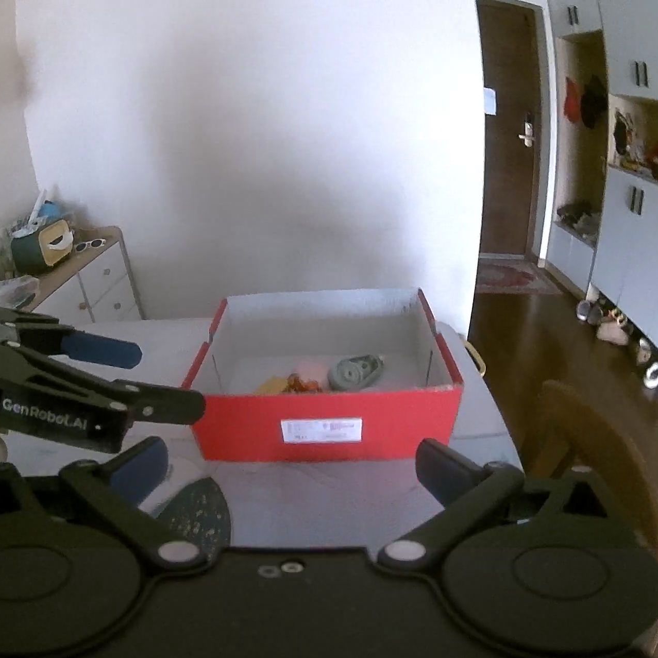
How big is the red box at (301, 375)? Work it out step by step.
Physical span: about 27.8 cm
Opposite edges: (186, 378), (459, 373)
Span in pixels = sqrt((459 - 186)^2 + (378 - 373)^2) = 273 px
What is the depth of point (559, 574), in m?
0.043
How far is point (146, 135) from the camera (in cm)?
105.2
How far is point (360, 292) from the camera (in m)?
0.514
